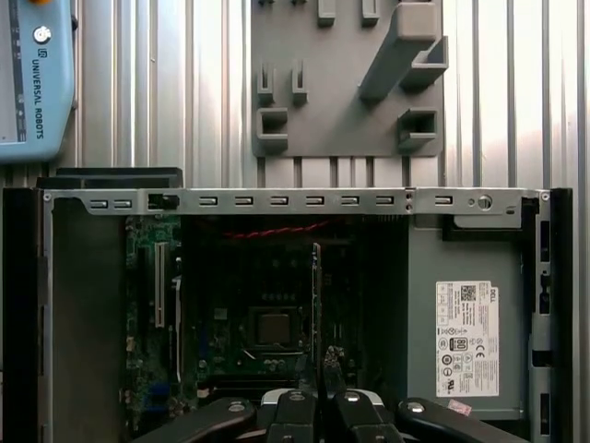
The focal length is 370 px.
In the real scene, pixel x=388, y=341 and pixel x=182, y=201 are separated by 19.3 cm, point to point.
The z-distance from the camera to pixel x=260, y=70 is 37.8 cm.
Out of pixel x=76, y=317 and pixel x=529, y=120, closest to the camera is pixel x=76, y=317.
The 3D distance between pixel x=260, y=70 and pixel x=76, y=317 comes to 29.0 cm.
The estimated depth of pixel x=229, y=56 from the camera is 39.8 cm.
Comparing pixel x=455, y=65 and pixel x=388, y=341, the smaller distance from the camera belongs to pixel x=388, y=341.
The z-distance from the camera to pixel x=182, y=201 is 22.7 cm.
